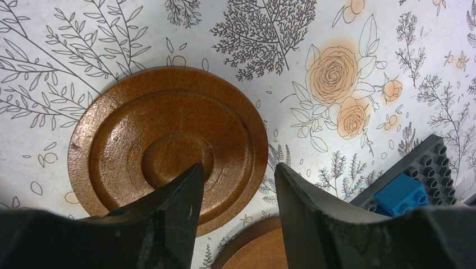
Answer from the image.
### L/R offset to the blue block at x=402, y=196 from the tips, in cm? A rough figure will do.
It's 13 cm right.

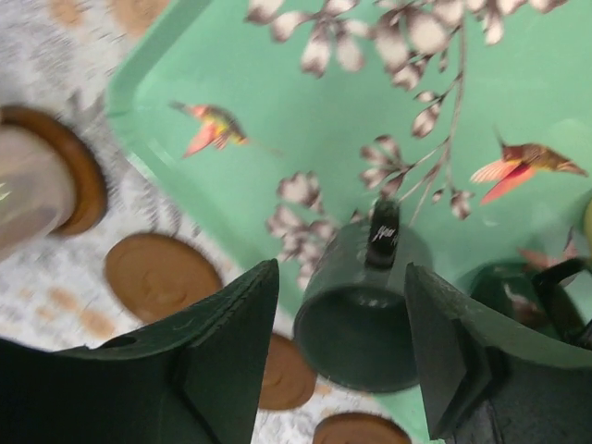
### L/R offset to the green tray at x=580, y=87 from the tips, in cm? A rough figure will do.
It's 14 cm right.

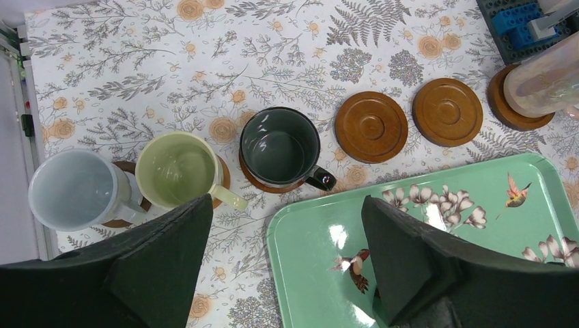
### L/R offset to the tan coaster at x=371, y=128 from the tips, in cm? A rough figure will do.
It's 12 cm right.

